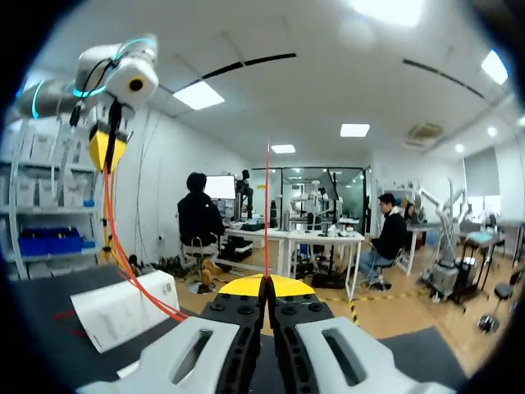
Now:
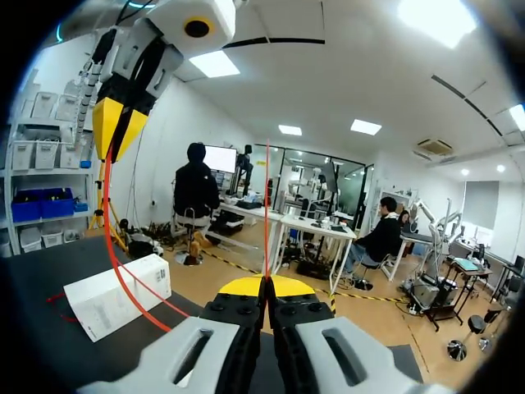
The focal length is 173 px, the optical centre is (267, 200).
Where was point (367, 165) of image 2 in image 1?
[365, 168]
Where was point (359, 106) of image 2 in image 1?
[344, 111]
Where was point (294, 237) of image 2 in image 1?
[304, 253]
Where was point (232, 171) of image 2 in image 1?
[233, 197]
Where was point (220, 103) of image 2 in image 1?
[211, 133]
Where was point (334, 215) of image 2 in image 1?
[339, 222]
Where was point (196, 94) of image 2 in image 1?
[187, 127]
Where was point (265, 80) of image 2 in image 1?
[250, 103]
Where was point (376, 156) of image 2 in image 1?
[371, 156]
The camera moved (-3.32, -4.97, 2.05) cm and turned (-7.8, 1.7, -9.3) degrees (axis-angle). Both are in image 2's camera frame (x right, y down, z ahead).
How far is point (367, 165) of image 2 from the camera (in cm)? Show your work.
In image 1: (365, 168)
Lens distortion: too large to triangulate
Depth by eye ≈ 483.3 cm
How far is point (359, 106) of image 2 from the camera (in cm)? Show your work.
In image 1: (344, 111)
Lens distortion: too large to triangulate
Depth by eye ≈ 224.3 cm
